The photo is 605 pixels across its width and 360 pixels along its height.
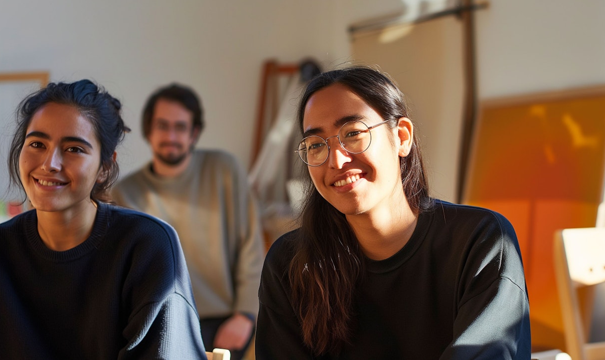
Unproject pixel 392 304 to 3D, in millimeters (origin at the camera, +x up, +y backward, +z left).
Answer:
(-282, -1560, -204)

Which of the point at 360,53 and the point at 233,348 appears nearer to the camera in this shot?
the point at 233,348

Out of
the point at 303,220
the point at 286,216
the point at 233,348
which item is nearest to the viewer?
the point at 303,220

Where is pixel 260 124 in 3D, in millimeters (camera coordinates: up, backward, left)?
(437, -5478, 329)

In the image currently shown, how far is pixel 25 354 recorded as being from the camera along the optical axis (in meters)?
1.70

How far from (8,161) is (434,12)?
3.12 meters

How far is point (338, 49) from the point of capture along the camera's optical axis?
5.55 metres

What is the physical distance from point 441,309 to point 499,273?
17 centimetres

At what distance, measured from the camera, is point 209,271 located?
3273 mm

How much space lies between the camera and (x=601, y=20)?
3.46m

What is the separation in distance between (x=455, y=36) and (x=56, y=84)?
295 cm

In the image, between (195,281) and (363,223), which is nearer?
(363,223)

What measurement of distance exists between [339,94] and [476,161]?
266cm

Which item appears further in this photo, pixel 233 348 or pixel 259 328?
pixel 233 348

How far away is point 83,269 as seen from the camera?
5.77ft

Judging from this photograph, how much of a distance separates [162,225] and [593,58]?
2613 millimetres

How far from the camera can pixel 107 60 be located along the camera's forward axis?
16.9 ft

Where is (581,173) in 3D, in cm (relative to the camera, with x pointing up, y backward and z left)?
(3, -347, -141)

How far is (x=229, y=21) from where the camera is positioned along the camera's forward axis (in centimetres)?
554

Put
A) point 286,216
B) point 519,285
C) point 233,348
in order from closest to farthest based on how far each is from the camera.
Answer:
point 519,285, point 233,348, point 286,216

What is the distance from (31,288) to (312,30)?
430 cm

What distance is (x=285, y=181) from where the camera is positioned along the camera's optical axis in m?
5.38

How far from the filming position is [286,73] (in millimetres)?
5606
